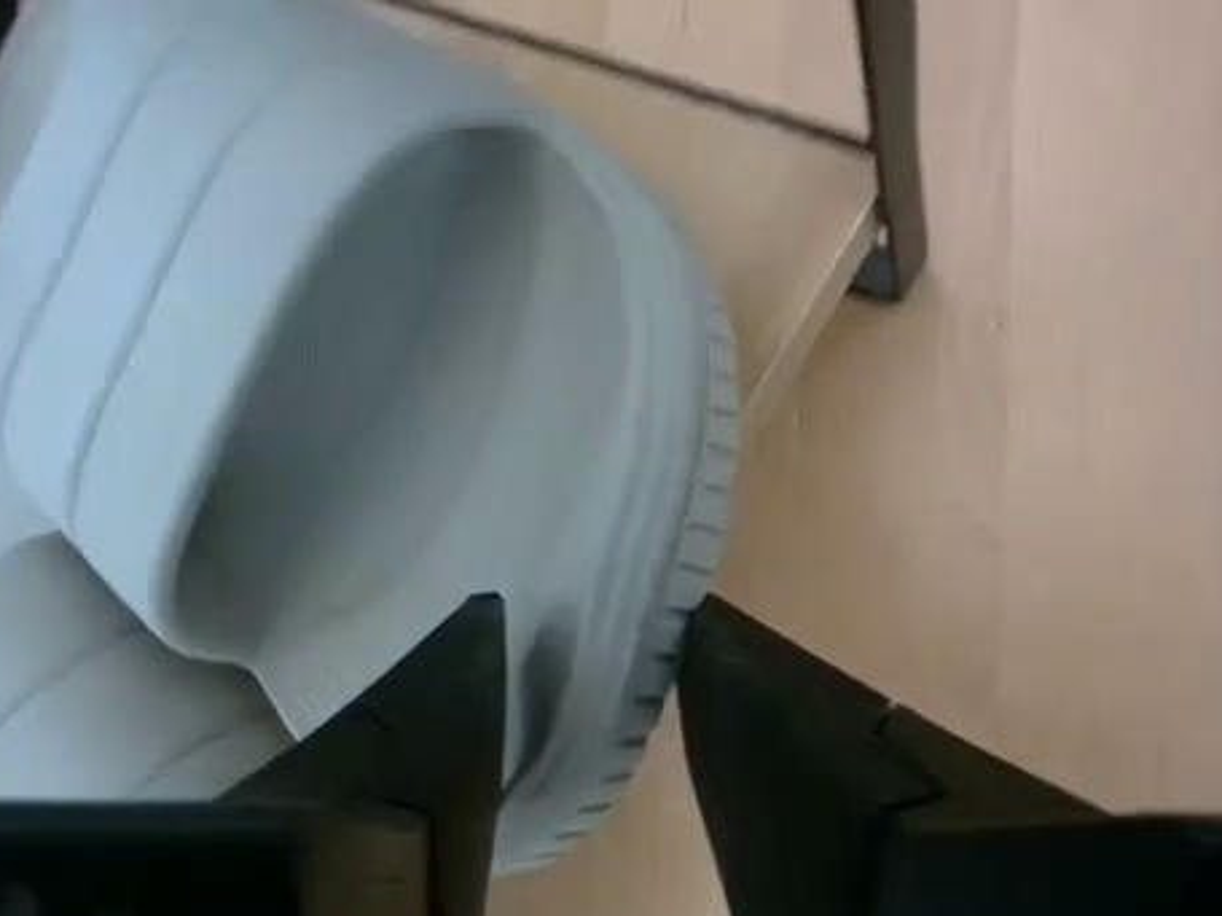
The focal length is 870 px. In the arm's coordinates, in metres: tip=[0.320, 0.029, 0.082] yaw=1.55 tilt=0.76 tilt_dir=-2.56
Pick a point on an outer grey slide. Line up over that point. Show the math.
Outer grey slide: at (337, 404)
Going straight down, the gripper lands at: (579, 646)
Offset right in the picture ≈ -0.040 m
Offset up in the picture ≈ 0.039 m
Picture right, in the arm's axes = (cos(yaw), sin(yaw)) = (cos(1.55), sin(1.55)) = (0.021, 1.000)
Picture up, in the arm's axes = (-sin(yaw), cos(yaw)) = (-1.000, 0.021)
Move = offset right * picture right + offset up * picture up = -0.040 * (0.021, 1.000) + 0.039 * (-1.000, 0.021) = (-0.040, -0.039) m
New position = tip + move = (0.320, 0.029) + (-0.040, -0.039) = (0.280, -0.010) m
Length of the move = sqrt((-0.040)^2 + (-0.039)^2) = 0.056 m
Lined up before the move (within 0.02 m)? 0.056 >= 0.02, so no
